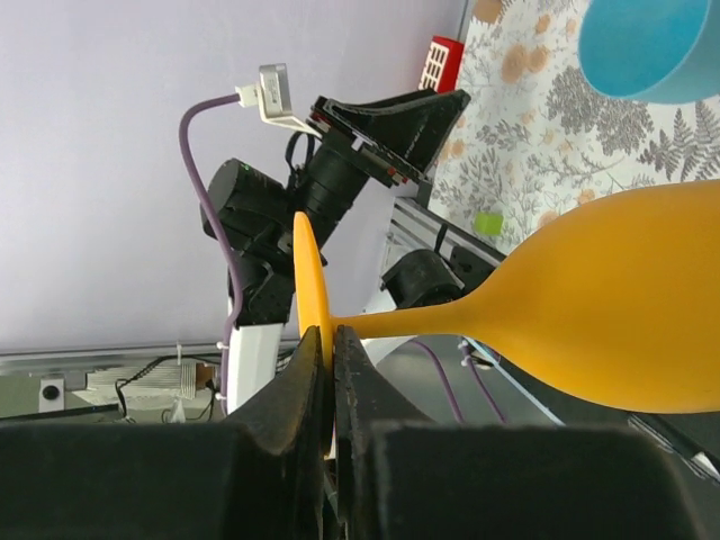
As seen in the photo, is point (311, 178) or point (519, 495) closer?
point (519, 495)

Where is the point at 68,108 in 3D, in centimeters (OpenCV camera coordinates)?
(-39.9, -22.1, 64.1)

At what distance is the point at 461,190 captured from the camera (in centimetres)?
72.1

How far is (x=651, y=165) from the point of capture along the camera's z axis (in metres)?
0.460

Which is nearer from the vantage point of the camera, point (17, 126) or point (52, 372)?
point (17, 126)

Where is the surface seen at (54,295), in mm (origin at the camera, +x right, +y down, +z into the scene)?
(-480, 40, 733)

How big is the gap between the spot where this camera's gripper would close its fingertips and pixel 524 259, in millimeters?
67

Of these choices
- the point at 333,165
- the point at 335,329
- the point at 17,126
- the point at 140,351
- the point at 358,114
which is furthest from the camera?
the point at 140,351

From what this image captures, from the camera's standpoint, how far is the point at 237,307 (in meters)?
0.473

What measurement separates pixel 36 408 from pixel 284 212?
0.591m

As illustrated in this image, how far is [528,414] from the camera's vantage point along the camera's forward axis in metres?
0.593

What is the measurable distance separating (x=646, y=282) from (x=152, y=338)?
823 mm

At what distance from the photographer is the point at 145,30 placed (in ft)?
2.097

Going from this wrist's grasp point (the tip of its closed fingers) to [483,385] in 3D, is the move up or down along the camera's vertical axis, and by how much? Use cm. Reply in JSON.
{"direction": "down", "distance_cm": 13.7}

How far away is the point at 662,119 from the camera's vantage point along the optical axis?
1.483 ft

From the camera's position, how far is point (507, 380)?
2.051 feet

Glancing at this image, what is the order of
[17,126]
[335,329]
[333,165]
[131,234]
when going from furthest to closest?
[131,234], [17,126], [333,165], [335,329]

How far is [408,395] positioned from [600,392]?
720 mm

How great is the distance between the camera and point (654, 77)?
12.71 inches

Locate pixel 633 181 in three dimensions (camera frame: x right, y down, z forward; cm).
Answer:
(26.0, -8.4, 47.5)

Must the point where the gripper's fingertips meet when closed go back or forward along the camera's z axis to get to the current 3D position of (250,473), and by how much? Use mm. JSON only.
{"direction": "back", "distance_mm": 112}

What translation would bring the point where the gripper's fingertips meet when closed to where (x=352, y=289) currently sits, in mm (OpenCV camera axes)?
(-7, 18, 799)

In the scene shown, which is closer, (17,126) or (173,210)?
(17,126)

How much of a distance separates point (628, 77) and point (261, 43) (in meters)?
0.535

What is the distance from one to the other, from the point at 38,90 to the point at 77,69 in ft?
0.189

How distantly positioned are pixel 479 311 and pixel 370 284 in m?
0.801

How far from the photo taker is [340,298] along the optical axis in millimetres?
945
